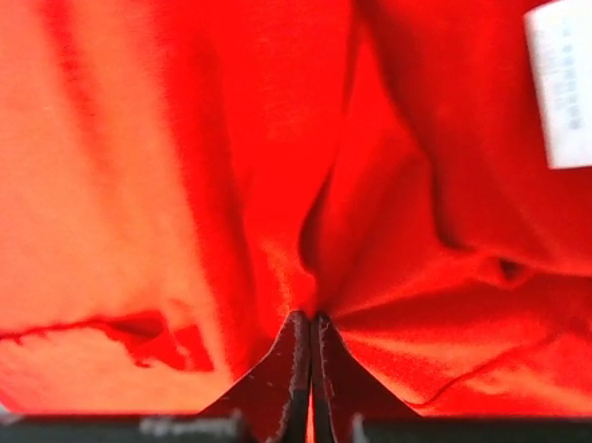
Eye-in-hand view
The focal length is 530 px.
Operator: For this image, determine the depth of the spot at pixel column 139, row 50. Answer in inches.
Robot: 5.3 inches
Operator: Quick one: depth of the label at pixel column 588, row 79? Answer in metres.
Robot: 0.095 metres
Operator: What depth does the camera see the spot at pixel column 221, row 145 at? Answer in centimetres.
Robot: 14.6 centimetres
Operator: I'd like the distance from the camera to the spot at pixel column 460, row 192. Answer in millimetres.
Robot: 124 millimetres
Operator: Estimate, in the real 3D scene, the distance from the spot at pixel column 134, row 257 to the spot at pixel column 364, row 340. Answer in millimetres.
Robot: 103 millimetres
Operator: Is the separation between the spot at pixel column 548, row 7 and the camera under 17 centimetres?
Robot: yes
